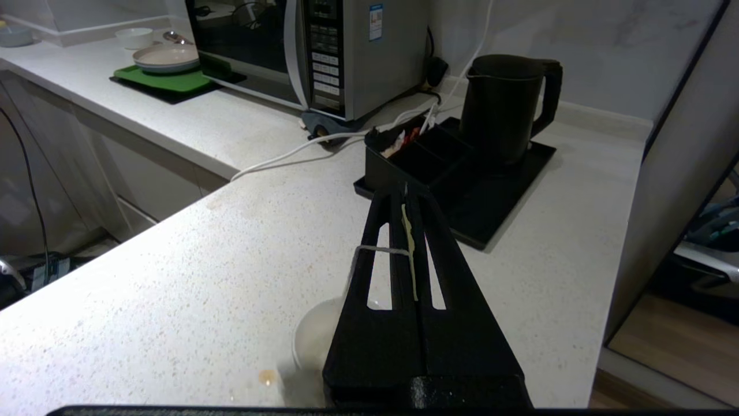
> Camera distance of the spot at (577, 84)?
~840 millimeters
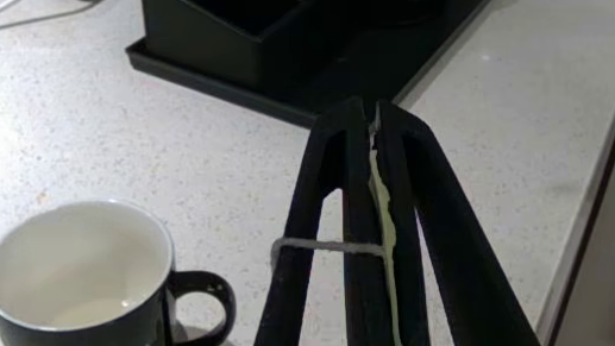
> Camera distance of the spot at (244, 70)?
~633 millimeters
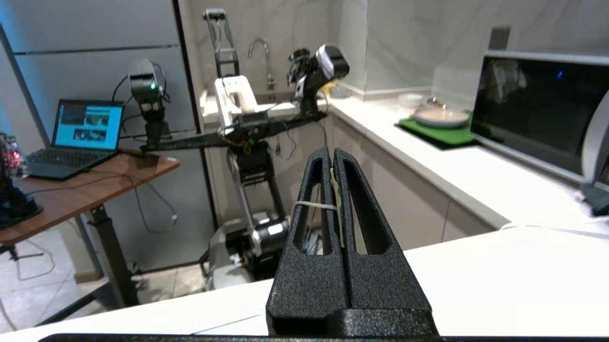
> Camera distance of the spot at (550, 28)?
~1046 millimeters
